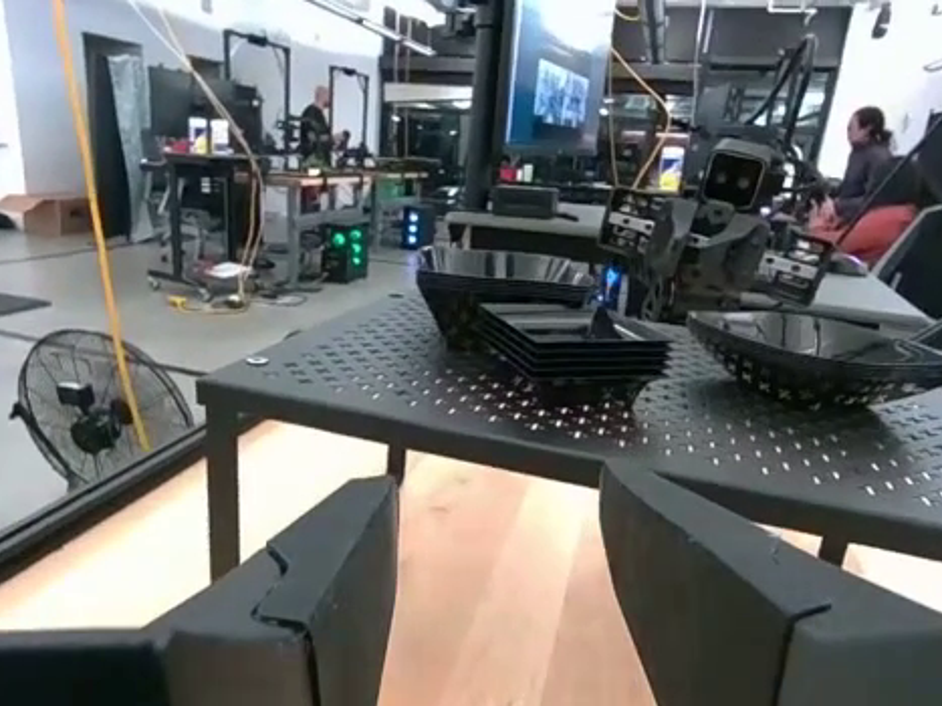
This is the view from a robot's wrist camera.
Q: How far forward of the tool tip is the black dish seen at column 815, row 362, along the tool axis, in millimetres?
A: 164 mm
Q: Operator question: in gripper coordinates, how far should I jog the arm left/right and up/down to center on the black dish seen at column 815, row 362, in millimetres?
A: Right by 151 mm, then down by 35 mm
